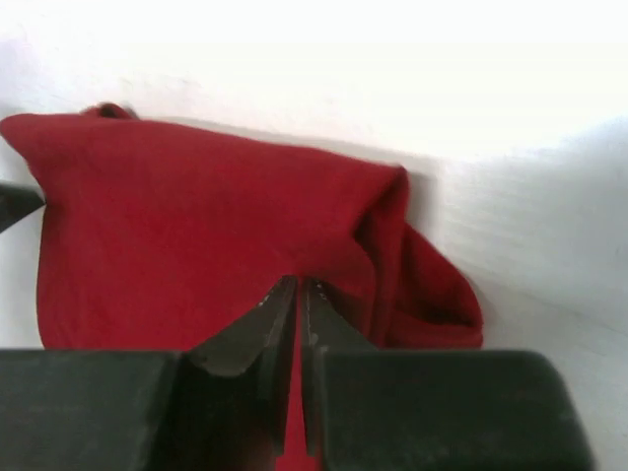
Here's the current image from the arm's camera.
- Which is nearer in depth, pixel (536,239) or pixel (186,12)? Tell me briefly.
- Checking pixel (536,239) against pixel (186,12), the one with less depth is pixel (536,239).
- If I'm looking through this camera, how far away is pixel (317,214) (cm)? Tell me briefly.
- Looking through the camera, pixel (317,214) is about 13.2 cm away.
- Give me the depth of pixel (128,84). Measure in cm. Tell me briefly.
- The estimated depth of pixel (128,84) from the camera is 21.9 cm.
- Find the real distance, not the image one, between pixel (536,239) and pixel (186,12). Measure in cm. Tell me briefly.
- Straight-line distance, pixel (536,239) to pixel (186,12): 17.4 cm.
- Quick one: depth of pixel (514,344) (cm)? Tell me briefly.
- Pixel (514,344) is at a depth of 12.8 cm.
